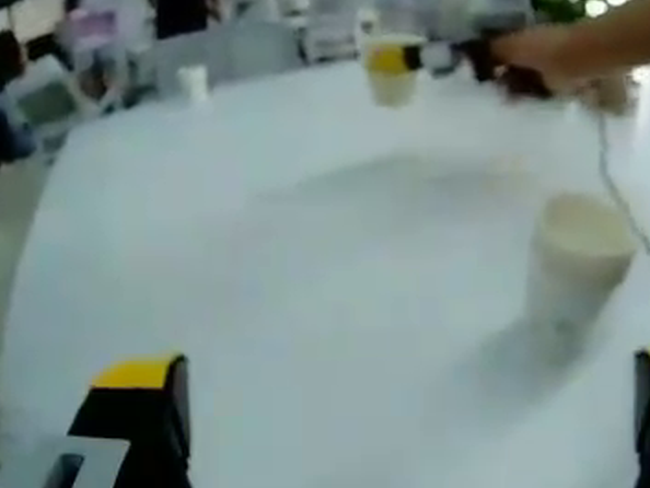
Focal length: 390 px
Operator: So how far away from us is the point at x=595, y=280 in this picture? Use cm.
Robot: 20.8 centimeters
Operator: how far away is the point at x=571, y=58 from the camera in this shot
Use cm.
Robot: 29.5 centimeters
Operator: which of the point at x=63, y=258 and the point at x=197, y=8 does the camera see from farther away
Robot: the point at x=197, y=8
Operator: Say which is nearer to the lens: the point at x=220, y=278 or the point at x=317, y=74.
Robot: the point at x=220, y=278
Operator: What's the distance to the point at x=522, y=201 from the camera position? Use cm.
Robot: 45.0 centimeters
